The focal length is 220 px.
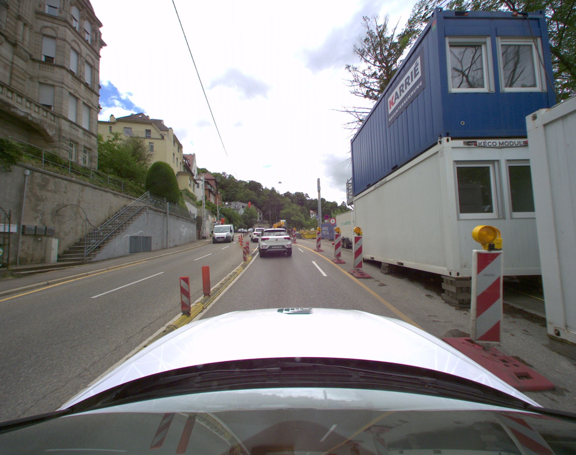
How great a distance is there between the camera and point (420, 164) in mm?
5235

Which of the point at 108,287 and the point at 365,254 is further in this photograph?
the point at 365,254

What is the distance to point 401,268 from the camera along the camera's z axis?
776 cm

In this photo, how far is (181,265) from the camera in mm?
9761

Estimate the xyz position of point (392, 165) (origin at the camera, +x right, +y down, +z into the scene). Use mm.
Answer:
(3061, -1828, 6577)

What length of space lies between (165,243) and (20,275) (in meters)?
10.6

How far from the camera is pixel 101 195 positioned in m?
13.3

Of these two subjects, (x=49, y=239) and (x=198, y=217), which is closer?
(x=49, y=239)

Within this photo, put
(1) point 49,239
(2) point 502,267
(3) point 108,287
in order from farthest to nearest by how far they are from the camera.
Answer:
(1) point 49,239
(3) point 108,287
(2) point 502,267

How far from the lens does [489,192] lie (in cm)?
455

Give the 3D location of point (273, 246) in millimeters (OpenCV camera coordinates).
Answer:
(-920, 1020, 10950)

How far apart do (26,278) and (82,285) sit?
107 inches

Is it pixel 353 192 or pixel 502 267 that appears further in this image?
pixel 353 192

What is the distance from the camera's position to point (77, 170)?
12259 mm

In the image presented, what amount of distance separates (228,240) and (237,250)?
1009cm

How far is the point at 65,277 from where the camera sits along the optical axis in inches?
301

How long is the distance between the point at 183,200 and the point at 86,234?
645 inches

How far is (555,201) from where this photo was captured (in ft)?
8.58

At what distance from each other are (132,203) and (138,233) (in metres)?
3.26

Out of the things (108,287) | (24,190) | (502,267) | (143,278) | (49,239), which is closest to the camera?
(502,267)

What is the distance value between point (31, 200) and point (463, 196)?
1684 centimetres

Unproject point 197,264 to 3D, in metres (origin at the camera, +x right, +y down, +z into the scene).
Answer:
(-4.37, 1.75, 9.93)

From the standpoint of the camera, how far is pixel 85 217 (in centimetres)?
1054
